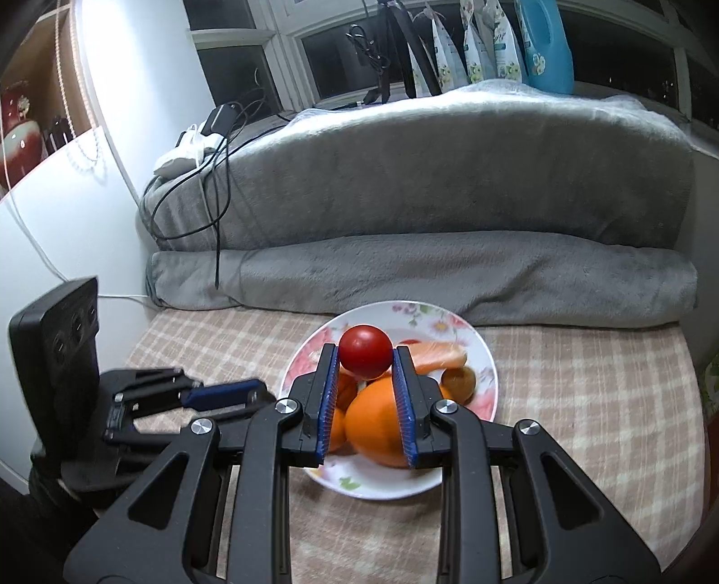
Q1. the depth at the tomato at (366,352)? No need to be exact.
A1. 11 cm.

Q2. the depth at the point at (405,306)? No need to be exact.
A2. 26 cm.

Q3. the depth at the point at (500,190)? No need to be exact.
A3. 22 cm.

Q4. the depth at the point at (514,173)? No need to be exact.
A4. 20 cm.

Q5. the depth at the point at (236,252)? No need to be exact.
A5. 36 cm.

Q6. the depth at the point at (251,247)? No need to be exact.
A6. 38 cm.

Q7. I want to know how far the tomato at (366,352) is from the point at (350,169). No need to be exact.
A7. 20 cm.

